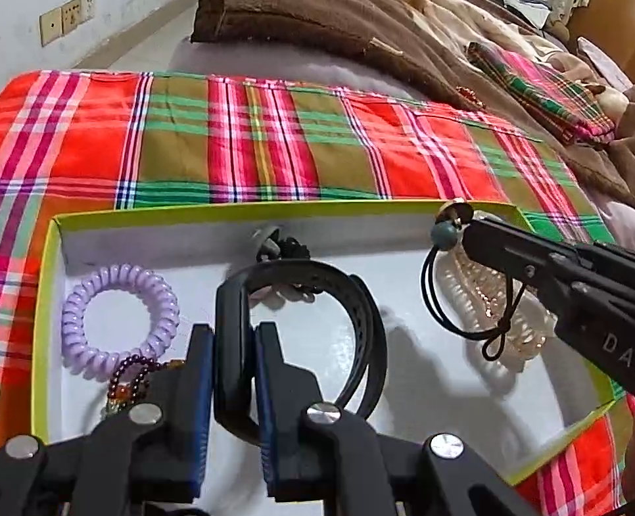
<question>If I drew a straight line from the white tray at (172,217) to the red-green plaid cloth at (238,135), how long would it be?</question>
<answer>Around 4.2 in, point to point.</answer>
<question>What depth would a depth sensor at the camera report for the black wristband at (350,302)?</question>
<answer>5.4 in or so.</answer>
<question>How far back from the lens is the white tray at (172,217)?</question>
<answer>The white tray at (172,217) sits about 6.6 in away.</answer>
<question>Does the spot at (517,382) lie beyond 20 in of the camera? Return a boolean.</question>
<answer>False</answer>
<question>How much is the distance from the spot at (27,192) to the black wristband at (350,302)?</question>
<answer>Around 7.0 in, point to point.</answer>
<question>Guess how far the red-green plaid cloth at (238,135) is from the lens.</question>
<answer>Its depth is about 9.9 in.</answer>
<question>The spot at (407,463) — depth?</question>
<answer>2.9 in or so.</answer>
